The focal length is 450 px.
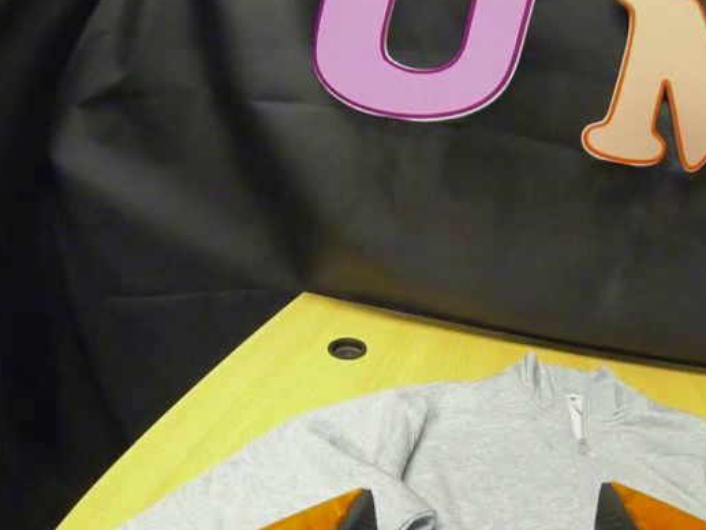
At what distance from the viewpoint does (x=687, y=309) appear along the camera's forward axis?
1.505 feet

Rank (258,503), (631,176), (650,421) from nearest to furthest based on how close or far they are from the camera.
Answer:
1. (258,503)
2. (650,421)
3. (631,176)

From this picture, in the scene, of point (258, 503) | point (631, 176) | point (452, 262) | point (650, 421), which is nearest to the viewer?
point (258, 503)

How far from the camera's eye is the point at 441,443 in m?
0.401

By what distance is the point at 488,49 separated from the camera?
0.458 m

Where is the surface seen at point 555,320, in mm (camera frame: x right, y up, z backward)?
(281, -87, -559)

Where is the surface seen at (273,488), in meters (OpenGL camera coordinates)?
(-0.087, -0.220, -0.347)

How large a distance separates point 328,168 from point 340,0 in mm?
275

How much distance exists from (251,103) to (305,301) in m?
0.351

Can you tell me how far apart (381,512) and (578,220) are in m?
0.444

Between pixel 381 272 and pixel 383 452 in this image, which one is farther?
pixel 381 272

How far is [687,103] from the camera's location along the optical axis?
14.82 inches

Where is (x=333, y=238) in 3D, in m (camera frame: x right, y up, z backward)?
(-0.030, 0.045, -0.651)

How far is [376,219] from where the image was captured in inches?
24.13

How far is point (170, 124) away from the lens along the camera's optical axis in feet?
1.979

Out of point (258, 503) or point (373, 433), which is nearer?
point (258, 503)

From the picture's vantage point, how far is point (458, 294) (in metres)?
0.607

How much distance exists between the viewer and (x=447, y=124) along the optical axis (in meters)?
0.520

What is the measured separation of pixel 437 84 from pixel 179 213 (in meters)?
0.428

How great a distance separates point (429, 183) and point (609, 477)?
1.499 ft

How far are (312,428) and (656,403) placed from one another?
409 mm

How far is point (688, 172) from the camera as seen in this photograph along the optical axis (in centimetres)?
40.6

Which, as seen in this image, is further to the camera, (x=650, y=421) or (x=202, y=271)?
(x=202, y=271)
